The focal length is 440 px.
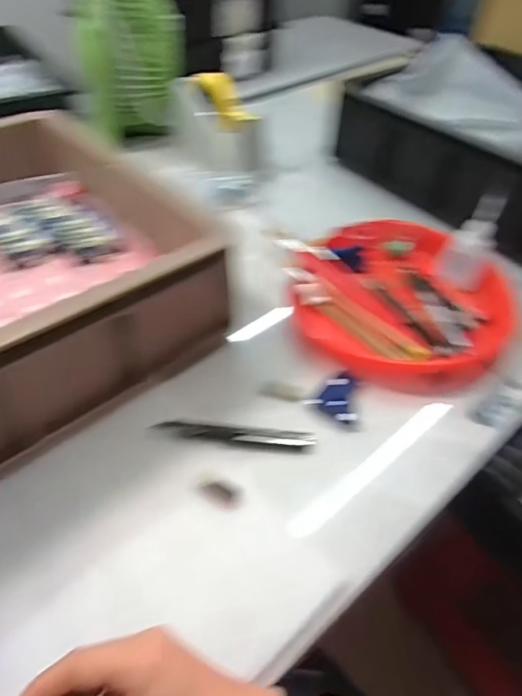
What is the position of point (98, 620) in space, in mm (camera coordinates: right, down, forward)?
(-108, 181, 295)

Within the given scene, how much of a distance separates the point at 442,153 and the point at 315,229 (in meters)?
0.20

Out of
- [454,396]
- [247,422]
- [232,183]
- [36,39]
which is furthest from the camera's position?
[36,39]

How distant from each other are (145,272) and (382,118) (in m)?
0.46

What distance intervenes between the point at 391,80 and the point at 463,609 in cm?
81.2

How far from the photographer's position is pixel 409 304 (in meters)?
0.49

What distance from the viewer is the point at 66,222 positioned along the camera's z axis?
0.57m

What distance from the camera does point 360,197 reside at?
68.6 cm

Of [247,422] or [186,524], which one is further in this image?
[247,422]

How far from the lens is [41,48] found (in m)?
0.96

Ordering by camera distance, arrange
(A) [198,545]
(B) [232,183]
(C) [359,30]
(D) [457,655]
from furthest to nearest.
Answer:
(C) [359,30], (B) [232,183], (D) [457,655], (A) [198,545]

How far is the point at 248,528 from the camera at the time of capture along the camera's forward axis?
343 millimetres

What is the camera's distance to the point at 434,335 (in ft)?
1.55

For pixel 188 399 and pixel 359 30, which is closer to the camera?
pixel 188 399

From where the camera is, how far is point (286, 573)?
324 mm

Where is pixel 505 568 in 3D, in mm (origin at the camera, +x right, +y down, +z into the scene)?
(281, 254, 513)

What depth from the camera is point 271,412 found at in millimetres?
410

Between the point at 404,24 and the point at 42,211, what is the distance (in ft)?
7.10

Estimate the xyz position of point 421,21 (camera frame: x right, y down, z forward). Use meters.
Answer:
(0.722, -1.469, 2.001)

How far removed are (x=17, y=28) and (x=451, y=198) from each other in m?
0.97

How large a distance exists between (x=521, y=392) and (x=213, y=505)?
0.32m

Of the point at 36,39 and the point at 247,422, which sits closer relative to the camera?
the point at 247,422

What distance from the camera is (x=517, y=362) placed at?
455mm
